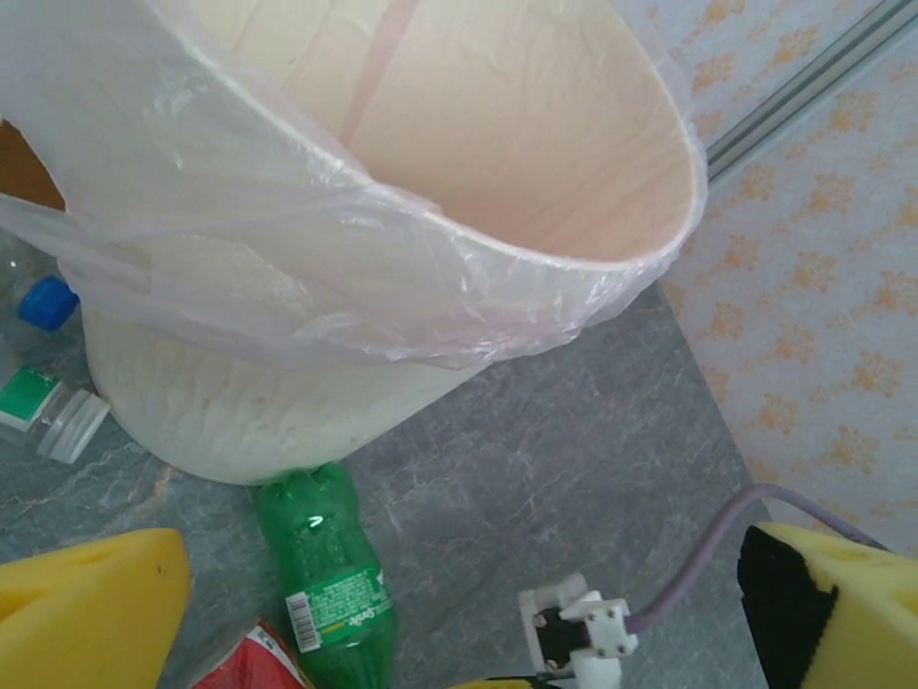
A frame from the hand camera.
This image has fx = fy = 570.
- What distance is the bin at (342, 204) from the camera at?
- ~13.7 cm.
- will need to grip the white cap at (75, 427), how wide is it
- ~1.9 cm.
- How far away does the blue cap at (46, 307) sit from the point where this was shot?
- ~33.4 cm.
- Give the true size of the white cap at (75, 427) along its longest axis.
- ~4.0 cm.
